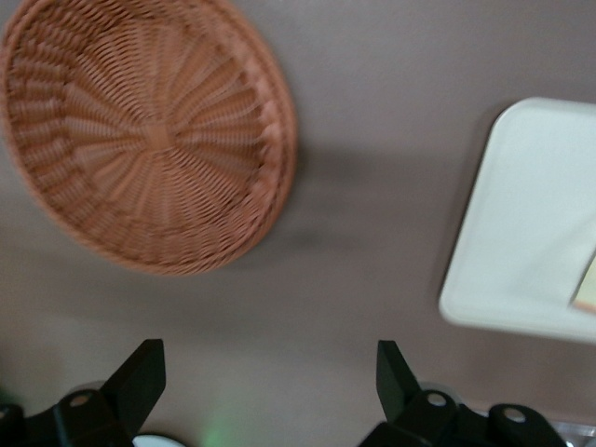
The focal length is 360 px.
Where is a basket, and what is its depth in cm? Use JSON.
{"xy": [150, 120], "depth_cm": 37.9}
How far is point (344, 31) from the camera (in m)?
0.35
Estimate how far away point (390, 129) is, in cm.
37.8
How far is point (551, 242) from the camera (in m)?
0.41
